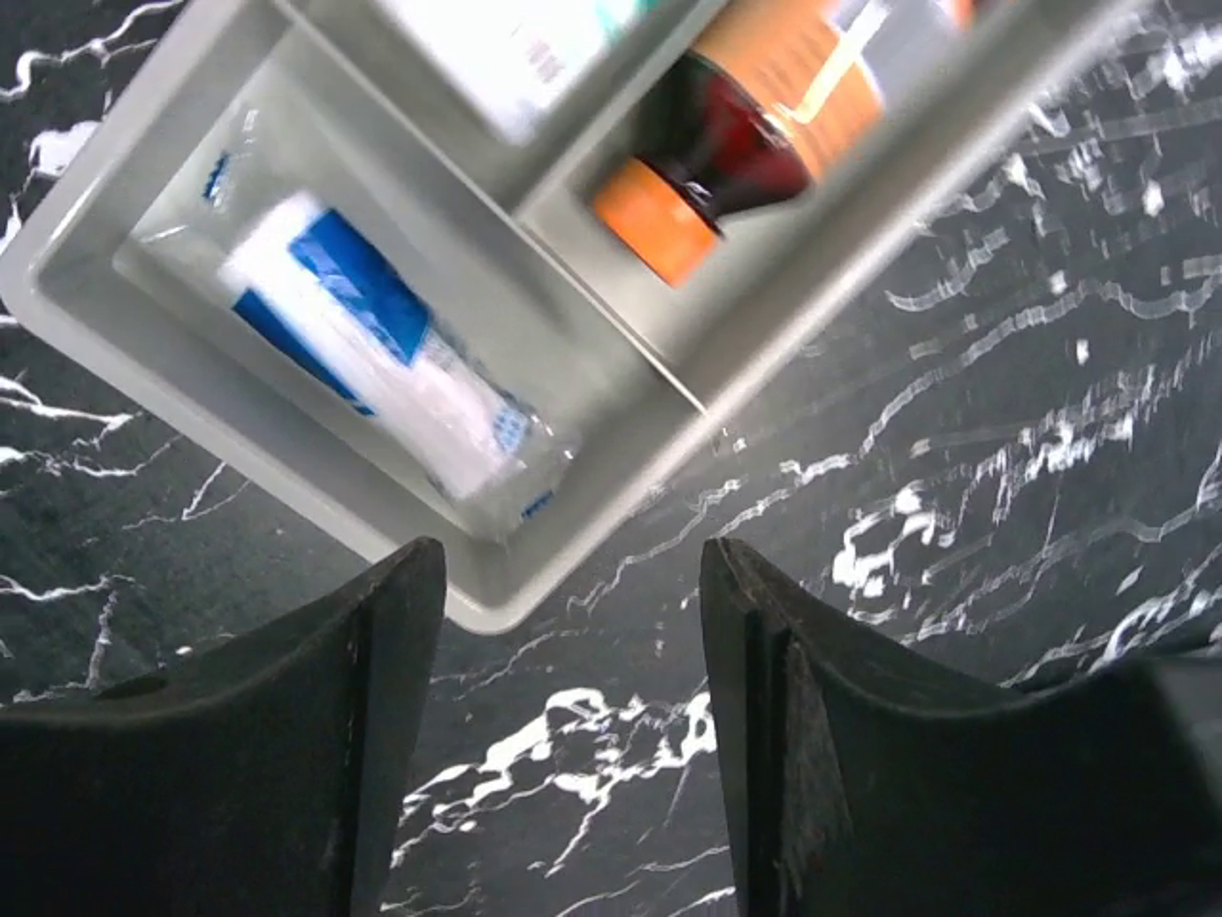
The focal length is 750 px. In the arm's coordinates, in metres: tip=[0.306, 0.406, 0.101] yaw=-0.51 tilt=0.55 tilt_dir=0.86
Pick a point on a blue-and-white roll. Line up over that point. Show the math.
Blue-and-white roll: at (373, 335)
Going straight down, the gripper lands at: (544, 431)
Offset right in the picture ~ -0.041 m
Offset up in the picture ~ 0.035 m
Picture right, in the arm's axes = (cos(yaw), sin(yaw)) = (cos(-0.51), sin(-0.51)) = (0.873, -0.488)
Picture up, in the arm's axes = (-sin(yaw), cos(yaw)) = (0.488, 0.873)
Move = offset right * picture right + offset up * picture up = -0.041 * (0.873, -0.488) + 0.035 * (0.488, 0.873) = (-0.019, 0.051) m
Target = tip + move = (0.306, 0.406) + (-0.019, 0.051) = (0.287, 0.457) m
Length of the move = sqrt((-0.019)**2 + 0.051**2) = 0.054 m
Lined up to begin with (within 0.02 m)? 0.054 >= 0.02, so no
